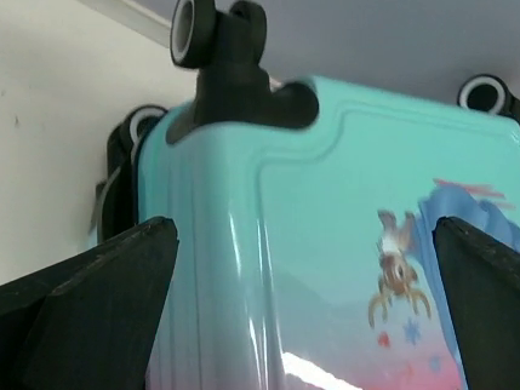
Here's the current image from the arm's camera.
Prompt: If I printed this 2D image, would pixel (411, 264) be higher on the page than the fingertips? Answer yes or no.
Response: No

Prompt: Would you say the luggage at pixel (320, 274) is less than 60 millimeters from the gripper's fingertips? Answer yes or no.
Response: No

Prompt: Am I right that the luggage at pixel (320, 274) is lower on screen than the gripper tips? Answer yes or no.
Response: Yes

